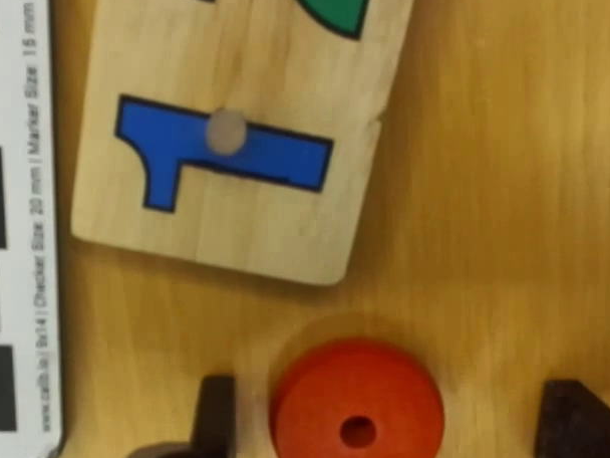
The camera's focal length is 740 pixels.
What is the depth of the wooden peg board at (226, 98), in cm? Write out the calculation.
Real size ≈ 5.3 cm
Opposite edges: (89, 82), (381, 117)
Size in the image = √((381 - 89)² + (117 - 82)²) = 294 px
Depth = focal length · real size / size in the image = 740 · 5.3 / 294 = 13.3 cm
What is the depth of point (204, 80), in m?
0.131
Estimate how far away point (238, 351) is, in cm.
15.8
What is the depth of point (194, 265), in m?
0.153
